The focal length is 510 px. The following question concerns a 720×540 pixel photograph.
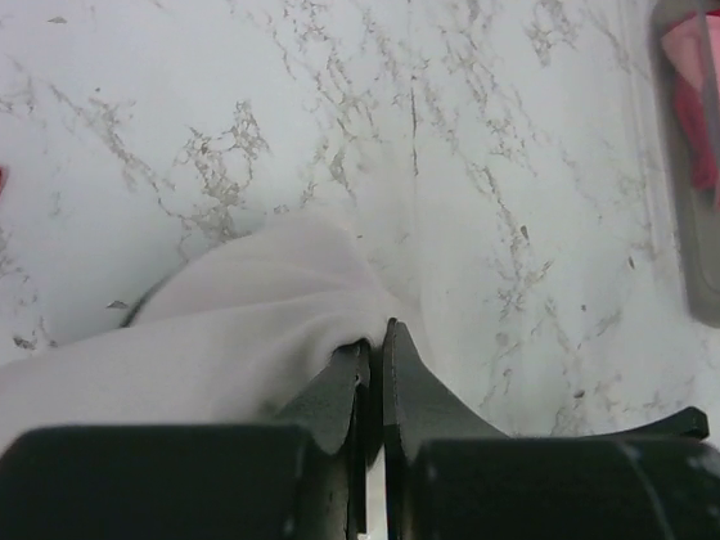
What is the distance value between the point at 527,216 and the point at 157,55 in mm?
356

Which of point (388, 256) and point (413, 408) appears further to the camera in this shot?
point (388, 256)

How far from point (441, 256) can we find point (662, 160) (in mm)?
299

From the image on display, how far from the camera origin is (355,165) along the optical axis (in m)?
0.446

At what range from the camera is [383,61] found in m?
0.470

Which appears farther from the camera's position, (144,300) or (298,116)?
(298,116)

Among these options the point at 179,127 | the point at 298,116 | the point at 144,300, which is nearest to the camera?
the point at 144,300

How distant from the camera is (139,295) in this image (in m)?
0.384

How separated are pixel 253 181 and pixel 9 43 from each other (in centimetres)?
20.4

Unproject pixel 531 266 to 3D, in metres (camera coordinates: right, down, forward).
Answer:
(0.164, -0.003, 0.475)

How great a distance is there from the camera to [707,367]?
511 millimetres

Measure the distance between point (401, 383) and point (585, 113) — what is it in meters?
0.521

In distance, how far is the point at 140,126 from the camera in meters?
0.404

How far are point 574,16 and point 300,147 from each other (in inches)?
13.87

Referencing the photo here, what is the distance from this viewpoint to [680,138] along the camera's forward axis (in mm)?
549

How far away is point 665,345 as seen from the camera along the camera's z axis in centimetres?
50.1

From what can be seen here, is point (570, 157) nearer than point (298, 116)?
No

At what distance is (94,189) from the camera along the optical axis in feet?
1.272

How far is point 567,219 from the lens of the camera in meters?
0.494

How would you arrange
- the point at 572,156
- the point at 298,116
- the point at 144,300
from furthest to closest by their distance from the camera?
1. the point at 572,156
2. the point at 298,116
3. the point at 144,300

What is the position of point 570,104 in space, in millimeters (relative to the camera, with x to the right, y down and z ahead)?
(221, -174, 519)

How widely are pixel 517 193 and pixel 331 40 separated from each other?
0.226 metres

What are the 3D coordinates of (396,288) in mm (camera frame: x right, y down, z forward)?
(32, 16, 436)
